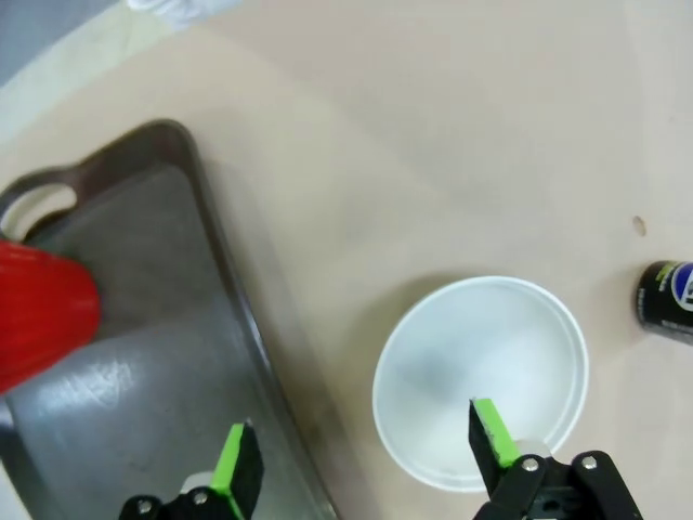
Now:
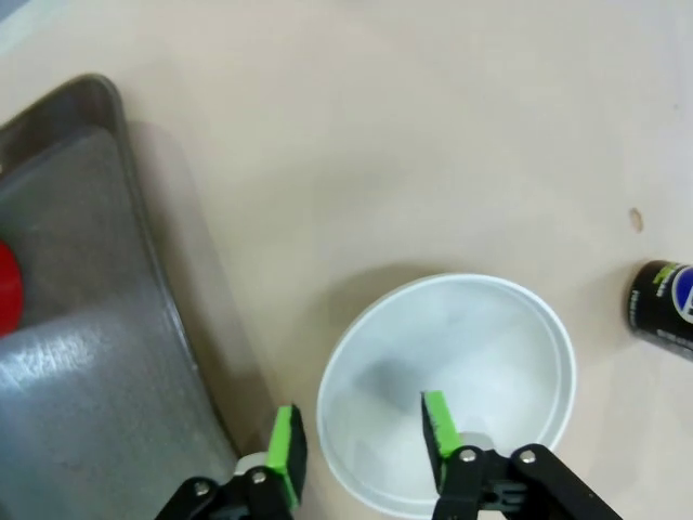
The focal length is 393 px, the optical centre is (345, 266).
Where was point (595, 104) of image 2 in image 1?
[595, 127]
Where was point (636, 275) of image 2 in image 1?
[641, 275]
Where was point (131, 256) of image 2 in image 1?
[205, 274]
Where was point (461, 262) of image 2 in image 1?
[487, 271]
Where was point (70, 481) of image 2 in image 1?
[135, 481]
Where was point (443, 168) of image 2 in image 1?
[468, 192]
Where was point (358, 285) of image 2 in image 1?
[402, 293]
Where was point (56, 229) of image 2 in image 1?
[133, 252]
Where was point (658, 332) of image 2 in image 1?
[663, 322]
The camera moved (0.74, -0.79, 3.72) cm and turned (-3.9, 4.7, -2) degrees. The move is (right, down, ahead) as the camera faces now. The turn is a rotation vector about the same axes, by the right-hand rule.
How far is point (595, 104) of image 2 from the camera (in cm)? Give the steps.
Same point in image 1: (595, 127)
Lens distortion: too large to triangulate
Depth: about 18.1 cm
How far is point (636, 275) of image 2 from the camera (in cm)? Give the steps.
Same point in image 1: (641, 275)
Lens distortion: too large to triangulate
Depth: about 18.8 cm
